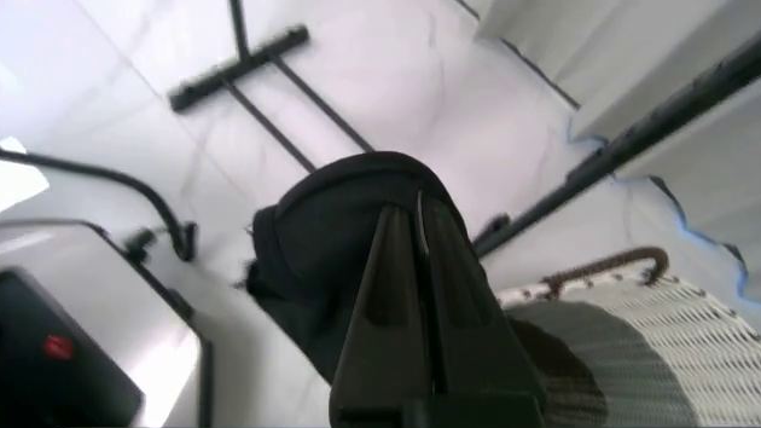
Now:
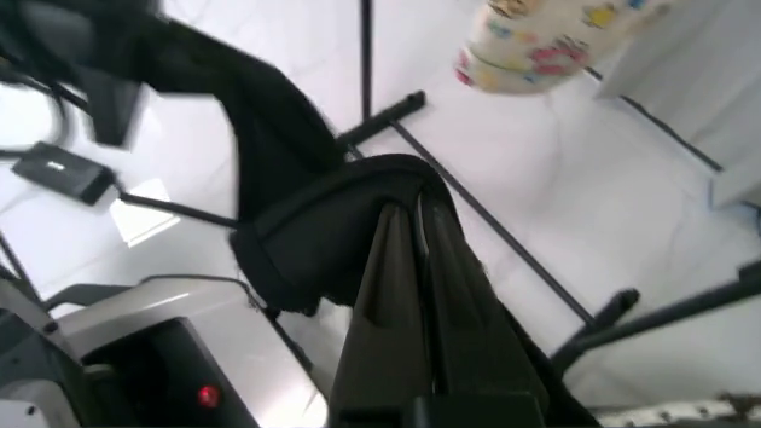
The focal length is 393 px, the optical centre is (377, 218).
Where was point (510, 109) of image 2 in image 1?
[395, 46]
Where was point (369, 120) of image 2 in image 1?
[247, 56]
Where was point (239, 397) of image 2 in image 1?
[101, 349]
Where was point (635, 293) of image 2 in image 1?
[506, 216]
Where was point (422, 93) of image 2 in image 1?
[303, 27]
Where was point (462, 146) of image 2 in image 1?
[347, 84]
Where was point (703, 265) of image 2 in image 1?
hidden
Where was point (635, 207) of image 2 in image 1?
[508, 141]
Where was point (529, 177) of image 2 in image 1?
[414, 114]
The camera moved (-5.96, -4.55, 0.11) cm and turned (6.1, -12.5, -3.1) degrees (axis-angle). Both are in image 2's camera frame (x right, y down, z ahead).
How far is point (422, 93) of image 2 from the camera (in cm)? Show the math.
Same point in image 1: (303, 27)
Lens distortion: small
Corrected for the turn = (303, 27) rotated by (-6.1, 12.5, 3.1) degrees = (400, 77)
Disparity in x = 400 − 422 = -22 px
Pixels from centre = 400 − 377 = 23 px
Depth = (focal length × move right − pixels from centre × move ahead) / disparity = (393 × (-5.96) − 23 × 0.11) / (-22) = (-2342.28 − 2.53) / (-22) = -2344.81 / (-22) = 106.6 cm
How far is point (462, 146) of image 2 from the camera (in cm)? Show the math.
Same point in image 1: (347, 84)
Lens distortion: small
Corrected for the turn = (347, 84) rotated by (-6.1, 12.5, 3.1) degrees = (439, 129)
Disparity in x = 439 − 462 = -23 px
Pixels from centre = 439 − 377 = 62 px
Depth = (focal length × move right − pixels from centre × move ahead) / disparity = (393 × (-5.96) − 62 × 0.11) / (-23) = (-2342.28 − 6.82) / (-23) = -2349.1 / (-23) = 102.1 cm
